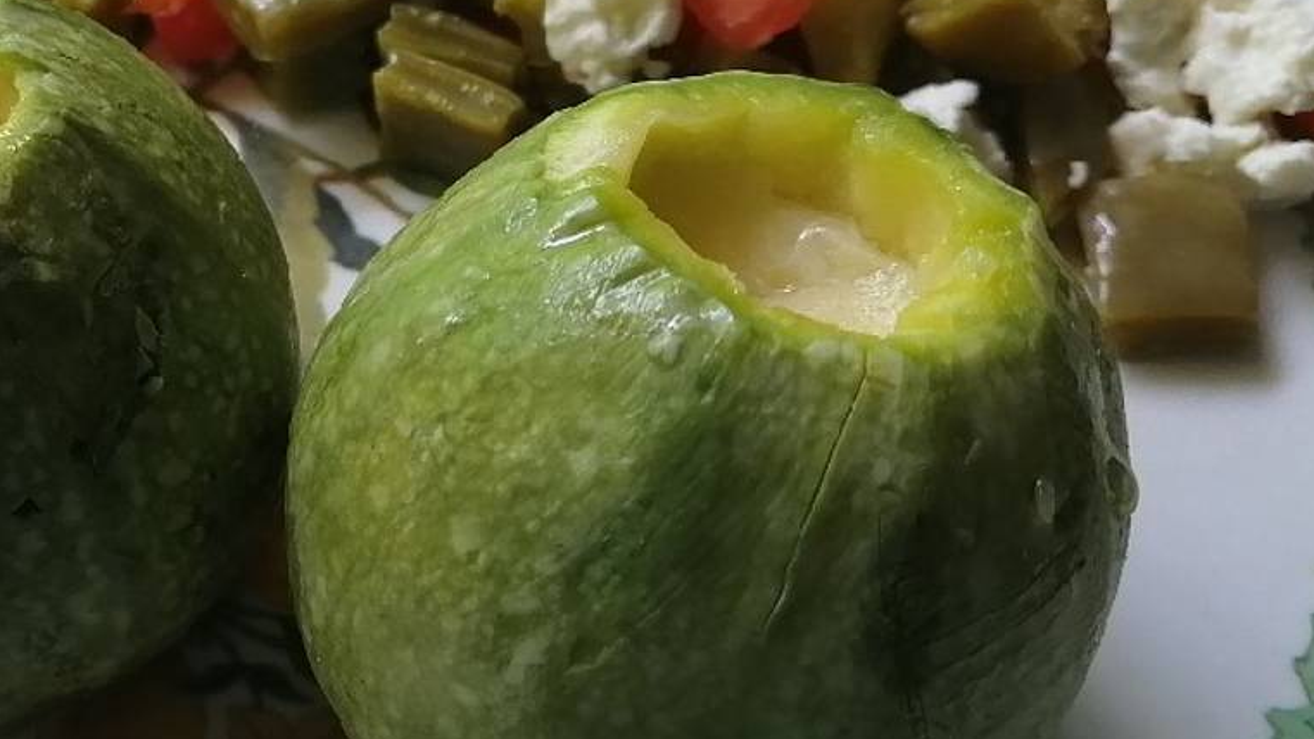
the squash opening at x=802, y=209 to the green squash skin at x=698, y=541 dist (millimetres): 33
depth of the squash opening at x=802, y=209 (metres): 0.243
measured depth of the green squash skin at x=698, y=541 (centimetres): 22.5
